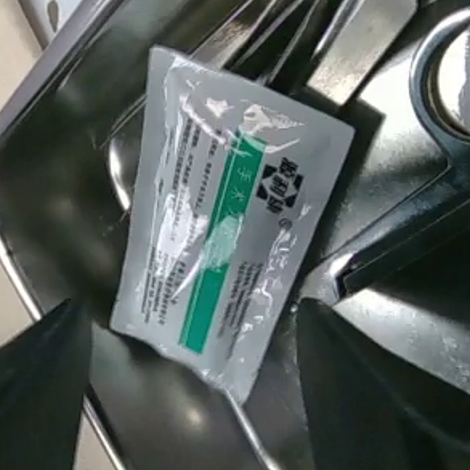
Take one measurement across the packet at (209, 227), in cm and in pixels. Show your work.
Real size ≈ 5.0 cm
Edge pixels: (134, 196), (299, 264)
Apparent size = √((299 − 134)² + (264 − 196)²) = 178 px
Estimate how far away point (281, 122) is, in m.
0.14
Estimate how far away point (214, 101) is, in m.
0.15
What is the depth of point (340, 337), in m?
0.11
